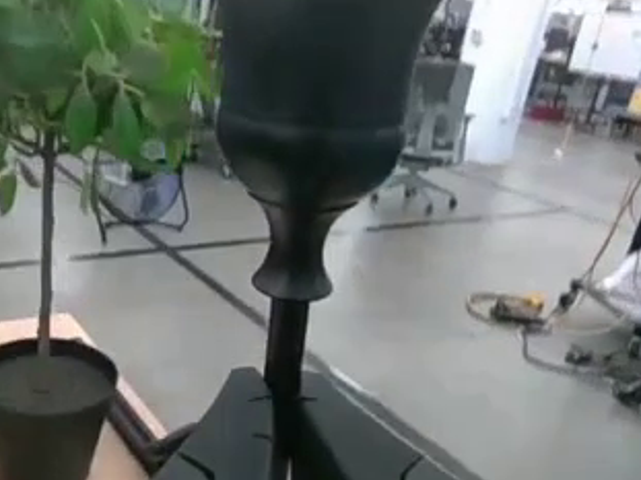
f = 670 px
> Report the point-to-point distance between the spot at pixel (x=571, y=29) and the black candle stick holder at (x=332, y=36). Use a full sentence.
Measured point to point, the spot at pixel (x=571, y=29) and the black candle stick holder at (x=332, y=36) are 5.93 metres apart.
> Verify: the spot at pixel (x=139, y=380) has smaller depth from the camera than the black candle stick holder at (x=332, y=36). True or false?
False
> Depth estimate for the spot at pixel (x=508, y=394), please. Use a full sentence.
The z-distance from the camera to the spot at pixel (x=508, y=394) is 2.69 metres.
> Which of the spot at pixel (x=353, y=472) and the spot at pixel (x=258, y=260) is the camera farther from? Use a full sentence.
Checking the spot at pixel (x=353, y=472) against the spot at pixel (x=258, y=260), the farther from the camera turns out to be the spot at pixel (x=258, y=260).
> Please tell me whether the spot at pixel (x=578, y=427) or the spot at pixel (x=635, y=69) is farther from the camera. Use a full sentence.
Between the spot at pixel (x=578, y=427) and the spot at pixel (x=635, y=69), the more distant from the lens is the spot at pixel (x=635, y=69).
> What's the z-distance of the spot at pixel (x=571, y=29) from the camera? Use a full sentence.
In this image, the depth of the spot at pixel (x=571, y=29) is roughly 5.50 metres.
> What's the as-the-crow-flies distance from the spot at pixel (x=635, y=69) to the spot at pixel (x=578, y=427)? Use a full sentence.
The distance separating the spot at pixel (x=635, y=69) and the spot at pixel (x=578, y=427) is roughly 3.39 metres.
